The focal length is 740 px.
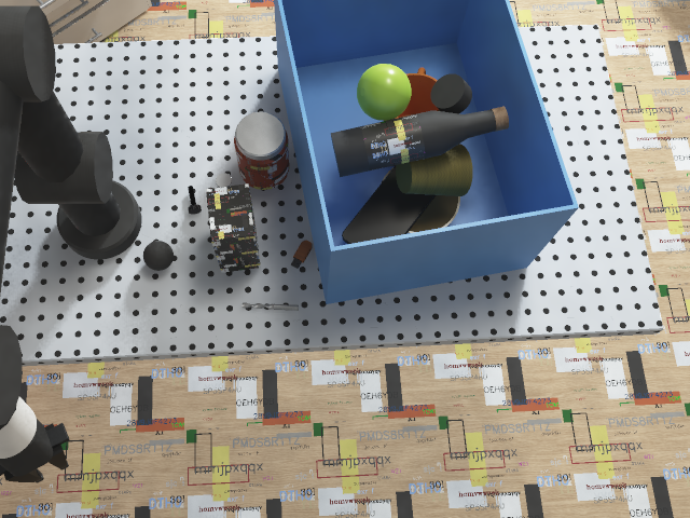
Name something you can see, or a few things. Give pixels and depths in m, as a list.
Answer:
- jar (262, 150): 1.022 m
- cap (451, 94): 0.995 m
- ball (157, 255): 1.034 m
- box (233, 228): 0.959 m

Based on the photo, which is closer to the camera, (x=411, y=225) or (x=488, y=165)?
(x=411, y=225)

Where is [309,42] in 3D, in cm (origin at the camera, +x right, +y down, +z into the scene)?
(-5.4, -33.1, 113.8)

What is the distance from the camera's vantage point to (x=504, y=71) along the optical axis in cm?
103.9

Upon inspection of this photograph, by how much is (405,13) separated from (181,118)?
37.9 centimetres

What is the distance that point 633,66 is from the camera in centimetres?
230.9

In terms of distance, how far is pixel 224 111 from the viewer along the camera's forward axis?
3.816 feet

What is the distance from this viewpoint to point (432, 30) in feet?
3.862

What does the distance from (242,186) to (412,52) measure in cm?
41.4

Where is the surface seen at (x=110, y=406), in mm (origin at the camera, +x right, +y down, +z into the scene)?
(-601, 377, 1885)

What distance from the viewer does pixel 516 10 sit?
236.0cm

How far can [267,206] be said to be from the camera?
1.113 m

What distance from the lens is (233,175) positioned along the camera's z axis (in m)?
1.127

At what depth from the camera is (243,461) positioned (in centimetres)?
185.7

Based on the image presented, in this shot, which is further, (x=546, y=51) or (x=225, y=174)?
(x=546, y=51)

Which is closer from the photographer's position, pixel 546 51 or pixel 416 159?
pixel 416 159

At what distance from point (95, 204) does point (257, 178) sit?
234 millimetres

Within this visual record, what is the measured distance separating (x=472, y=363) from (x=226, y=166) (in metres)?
1.070
